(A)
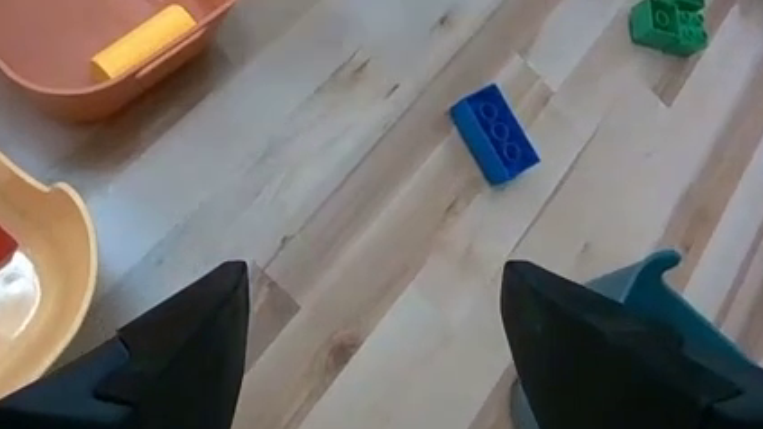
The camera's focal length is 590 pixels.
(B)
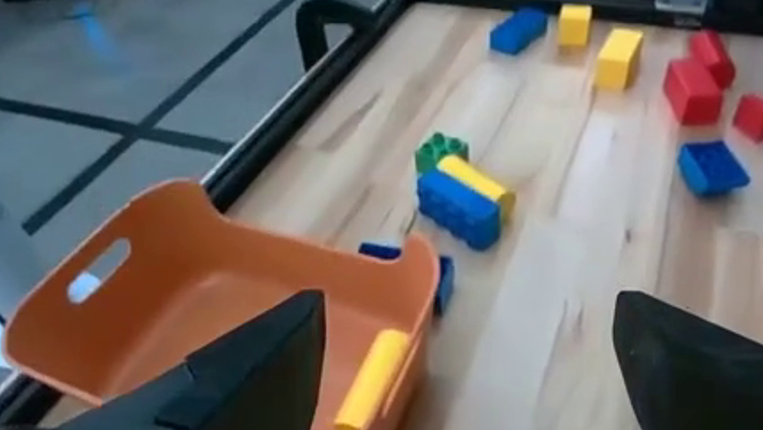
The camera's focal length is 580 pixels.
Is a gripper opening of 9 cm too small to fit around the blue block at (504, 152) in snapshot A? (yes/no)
No.

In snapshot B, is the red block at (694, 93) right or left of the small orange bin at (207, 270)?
Right.

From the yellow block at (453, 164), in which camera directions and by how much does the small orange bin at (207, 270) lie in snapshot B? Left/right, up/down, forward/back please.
17.1 cm to the left, 7.6 cm down, 3.8 cm back.

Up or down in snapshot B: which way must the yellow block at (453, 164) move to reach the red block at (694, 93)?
Up.

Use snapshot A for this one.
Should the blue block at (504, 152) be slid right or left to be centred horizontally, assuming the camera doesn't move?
Left.

